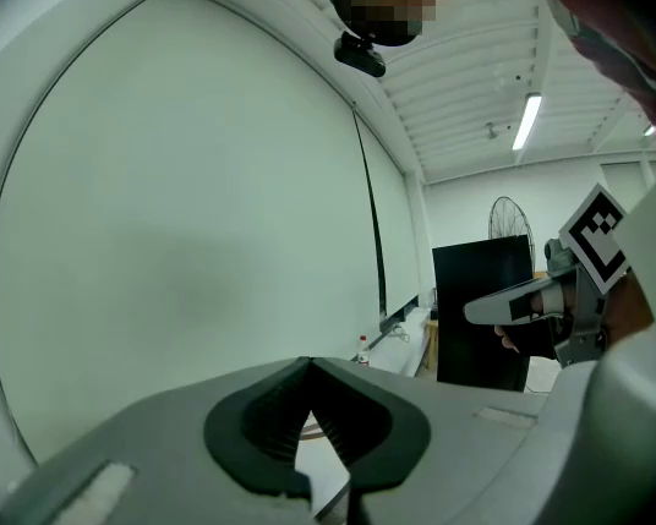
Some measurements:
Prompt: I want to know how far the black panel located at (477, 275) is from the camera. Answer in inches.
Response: 25.6

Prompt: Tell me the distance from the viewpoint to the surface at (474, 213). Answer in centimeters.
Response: 317.6

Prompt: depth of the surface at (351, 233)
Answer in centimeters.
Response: 107.1

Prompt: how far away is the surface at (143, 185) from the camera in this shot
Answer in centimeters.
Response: 29.1

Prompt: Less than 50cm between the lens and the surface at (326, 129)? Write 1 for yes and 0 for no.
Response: 0

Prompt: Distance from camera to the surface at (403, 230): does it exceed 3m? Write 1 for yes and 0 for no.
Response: 0

